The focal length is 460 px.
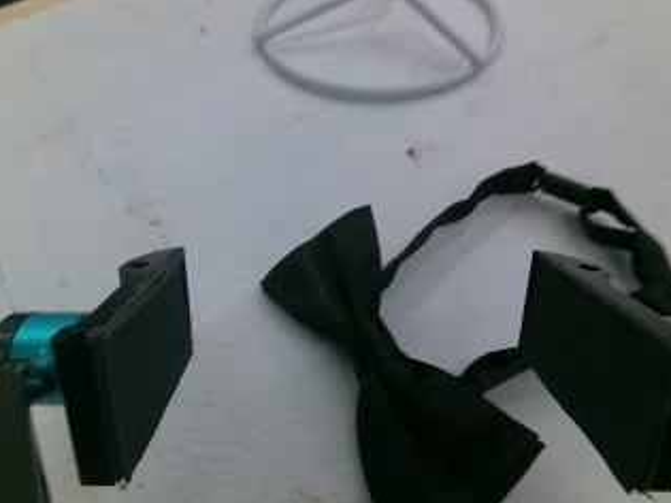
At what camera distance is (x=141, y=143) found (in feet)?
0.687

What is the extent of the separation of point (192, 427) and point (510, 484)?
0.292 ft

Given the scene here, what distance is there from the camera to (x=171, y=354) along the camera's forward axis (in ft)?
0.288

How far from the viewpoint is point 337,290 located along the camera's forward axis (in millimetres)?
149

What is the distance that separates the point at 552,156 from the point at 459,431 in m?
0.135

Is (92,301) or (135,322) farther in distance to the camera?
(92,301)

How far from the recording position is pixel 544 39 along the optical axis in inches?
9.99

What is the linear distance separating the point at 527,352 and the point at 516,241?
0.258 ft

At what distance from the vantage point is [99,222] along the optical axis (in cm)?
18.2

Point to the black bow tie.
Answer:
(393, 371)

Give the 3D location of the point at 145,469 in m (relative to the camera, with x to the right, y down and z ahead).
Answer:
(-0.055, 0.063, 0.129)

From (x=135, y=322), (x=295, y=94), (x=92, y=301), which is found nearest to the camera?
(x=135, y=322)

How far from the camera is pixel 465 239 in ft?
0.580

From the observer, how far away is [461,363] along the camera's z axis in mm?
149

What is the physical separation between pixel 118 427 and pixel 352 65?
0.220m

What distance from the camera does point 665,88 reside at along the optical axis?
0.228 m

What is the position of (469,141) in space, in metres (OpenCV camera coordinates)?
(0.059, -0.049, 0.209)

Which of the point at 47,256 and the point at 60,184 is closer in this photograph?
the point at 47,256
